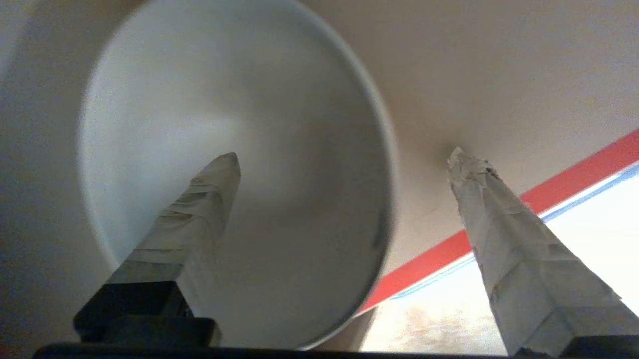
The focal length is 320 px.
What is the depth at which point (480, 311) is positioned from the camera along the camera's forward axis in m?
0.60

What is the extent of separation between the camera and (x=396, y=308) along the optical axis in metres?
0.64

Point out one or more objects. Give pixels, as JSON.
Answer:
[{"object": "dish", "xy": [279, 109]}]

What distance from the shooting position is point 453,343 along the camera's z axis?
0.63m
